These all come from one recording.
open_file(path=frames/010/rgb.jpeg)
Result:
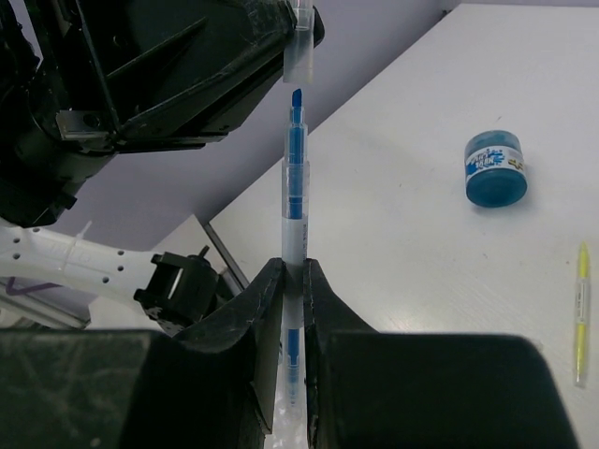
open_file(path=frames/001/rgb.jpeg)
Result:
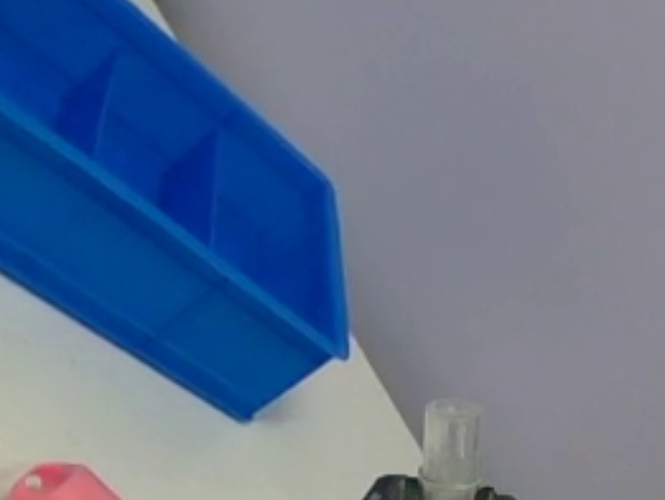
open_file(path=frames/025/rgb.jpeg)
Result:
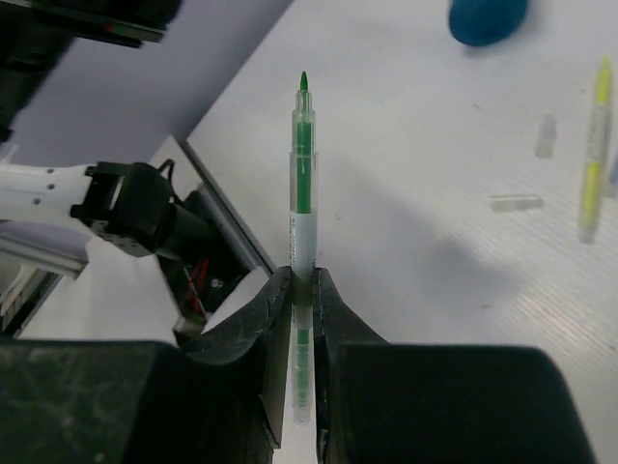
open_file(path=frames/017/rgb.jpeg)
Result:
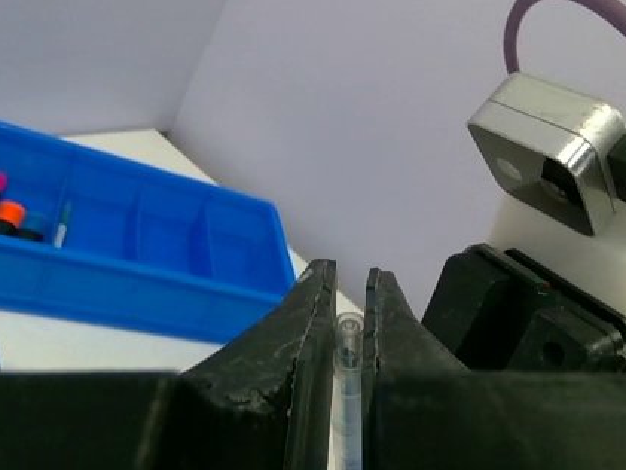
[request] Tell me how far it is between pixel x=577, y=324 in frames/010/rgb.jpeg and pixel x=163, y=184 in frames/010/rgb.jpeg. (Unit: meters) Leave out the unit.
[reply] 0.640
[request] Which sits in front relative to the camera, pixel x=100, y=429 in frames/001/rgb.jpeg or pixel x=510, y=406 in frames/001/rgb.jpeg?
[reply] pixel x=100, y=429 in frames/001/rgb.jpeg
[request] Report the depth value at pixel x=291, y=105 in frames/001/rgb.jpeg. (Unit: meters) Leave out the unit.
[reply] 0.910
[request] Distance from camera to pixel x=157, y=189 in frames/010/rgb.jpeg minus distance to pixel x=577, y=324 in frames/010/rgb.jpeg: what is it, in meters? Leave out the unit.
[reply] 0.342
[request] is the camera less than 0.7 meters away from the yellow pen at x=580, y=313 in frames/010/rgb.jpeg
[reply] yes
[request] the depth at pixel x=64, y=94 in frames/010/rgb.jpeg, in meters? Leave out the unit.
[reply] 0.150
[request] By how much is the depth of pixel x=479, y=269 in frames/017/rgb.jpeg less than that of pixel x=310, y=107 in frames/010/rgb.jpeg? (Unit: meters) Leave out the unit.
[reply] 0.577
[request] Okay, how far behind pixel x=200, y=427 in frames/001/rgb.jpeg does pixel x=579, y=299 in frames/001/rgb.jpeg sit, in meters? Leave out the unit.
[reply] 0.178
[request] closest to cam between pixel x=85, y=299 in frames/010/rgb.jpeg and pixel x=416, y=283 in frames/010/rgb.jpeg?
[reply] pixel x=416, y=283 in frames/010/rgb.jpeg
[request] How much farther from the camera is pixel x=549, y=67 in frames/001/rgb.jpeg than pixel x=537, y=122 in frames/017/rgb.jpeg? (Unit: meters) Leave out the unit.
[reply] 0.638
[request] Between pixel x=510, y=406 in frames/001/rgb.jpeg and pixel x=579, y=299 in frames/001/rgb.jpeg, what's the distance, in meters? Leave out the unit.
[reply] 0.105
